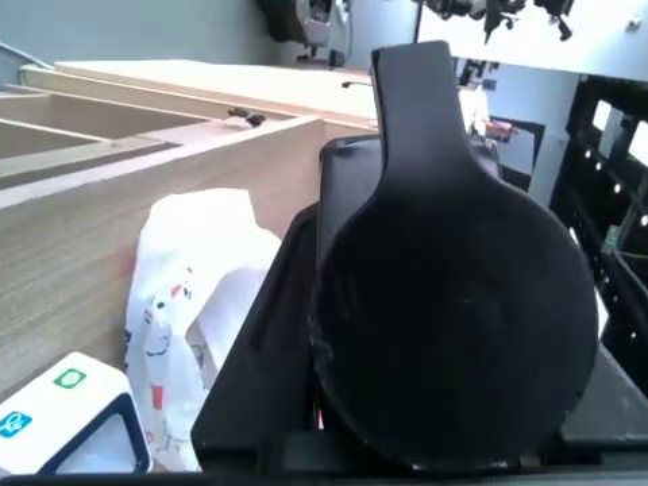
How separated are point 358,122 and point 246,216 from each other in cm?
42.6

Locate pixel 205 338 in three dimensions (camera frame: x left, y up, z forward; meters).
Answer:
(0.142, -0.116, 0.547)

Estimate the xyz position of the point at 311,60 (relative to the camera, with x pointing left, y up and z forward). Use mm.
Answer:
(58, 908, 2188)

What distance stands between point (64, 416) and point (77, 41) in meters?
1.089

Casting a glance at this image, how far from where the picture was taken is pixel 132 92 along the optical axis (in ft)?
3.010

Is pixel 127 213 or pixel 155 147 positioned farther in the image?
pixel 155 147

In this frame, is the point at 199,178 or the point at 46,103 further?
the point at 46,103

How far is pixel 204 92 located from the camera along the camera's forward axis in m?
0.879

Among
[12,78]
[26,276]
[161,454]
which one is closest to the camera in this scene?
[26,276]

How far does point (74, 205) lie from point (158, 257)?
0.252ft

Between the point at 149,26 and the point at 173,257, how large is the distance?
3.891ft

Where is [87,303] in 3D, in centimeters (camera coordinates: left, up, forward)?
(19.2, -4.9, 37.3)

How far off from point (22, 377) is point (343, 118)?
2.074 ft

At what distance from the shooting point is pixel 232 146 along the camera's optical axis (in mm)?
527

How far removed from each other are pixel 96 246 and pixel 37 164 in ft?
0.453

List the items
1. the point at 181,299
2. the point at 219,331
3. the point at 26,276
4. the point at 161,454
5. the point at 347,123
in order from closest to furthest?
the point at 26,276
the point at 181,299
the point at 161,454
the point at 219,331
the point at 347,123

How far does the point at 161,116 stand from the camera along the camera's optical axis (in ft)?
2.860

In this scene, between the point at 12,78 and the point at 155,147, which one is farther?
the point at 12,78

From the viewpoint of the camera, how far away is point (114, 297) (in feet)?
1.315

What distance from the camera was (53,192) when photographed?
319 millimetres

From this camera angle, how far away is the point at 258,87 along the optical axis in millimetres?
1015

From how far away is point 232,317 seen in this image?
22.37 inches

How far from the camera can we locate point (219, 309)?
55.2 centimetres
